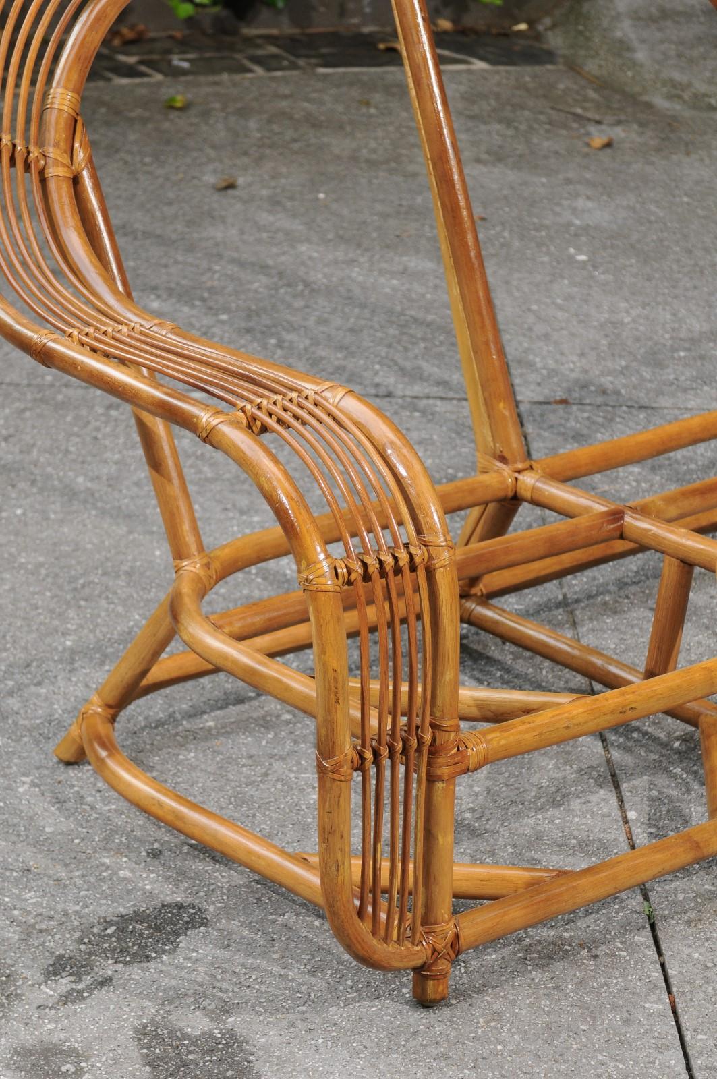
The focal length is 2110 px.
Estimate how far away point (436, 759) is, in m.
1.773
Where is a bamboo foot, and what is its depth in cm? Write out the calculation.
Pixel: (436, 964)
Edge pixels: (425, 1007), (451, 918)
Apparent span = √((451 - 425)² + (1007 - 918)²) = 93 px
True span ≈ 8.3 cm
Depth = focal length · true span / apparent span = 2110 · 8.3 / 93 = 188.3 cm
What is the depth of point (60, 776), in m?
2.292
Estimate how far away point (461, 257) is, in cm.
222.7
